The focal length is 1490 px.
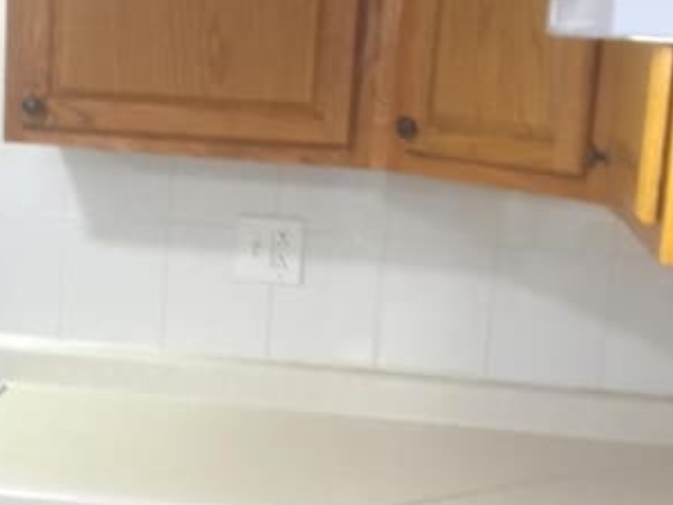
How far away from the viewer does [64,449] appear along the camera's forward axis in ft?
7.22

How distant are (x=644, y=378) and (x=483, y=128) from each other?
63 cm

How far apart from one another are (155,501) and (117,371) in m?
0.56

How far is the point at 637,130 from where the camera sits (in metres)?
1.66

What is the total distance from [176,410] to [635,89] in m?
1.07

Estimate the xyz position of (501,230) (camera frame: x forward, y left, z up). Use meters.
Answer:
(2.49, -0.27, 0.04)

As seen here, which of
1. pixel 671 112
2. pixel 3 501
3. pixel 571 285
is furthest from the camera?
pixel 571 285

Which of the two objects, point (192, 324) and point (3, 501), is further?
point (192, 324)

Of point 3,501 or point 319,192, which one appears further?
point 319,192

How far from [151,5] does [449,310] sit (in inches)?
29.1

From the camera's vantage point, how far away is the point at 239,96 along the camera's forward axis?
7.13 ft

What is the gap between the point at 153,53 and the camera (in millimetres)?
2161

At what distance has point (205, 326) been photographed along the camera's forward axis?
100 inches

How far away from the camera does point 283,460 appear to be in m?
2.24

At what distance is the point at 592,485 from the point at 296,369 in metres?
0.54

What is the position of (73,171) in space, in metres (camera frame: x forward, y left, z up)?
(2.53, 0.45, 0.14)

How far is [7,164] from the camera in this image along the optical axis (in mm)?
2534

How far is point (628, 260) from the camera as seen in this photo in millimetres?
2470

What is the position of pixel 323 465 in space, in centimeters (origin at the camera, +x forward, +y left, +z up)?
(223, 2, -32)

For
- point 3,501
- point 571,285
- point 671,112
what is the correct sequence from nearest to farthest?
point 671,112
point 3,501
point 571,285

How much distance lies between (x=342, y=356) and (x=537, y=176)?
0.64m

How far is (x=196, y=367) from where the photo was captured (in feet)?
8.29
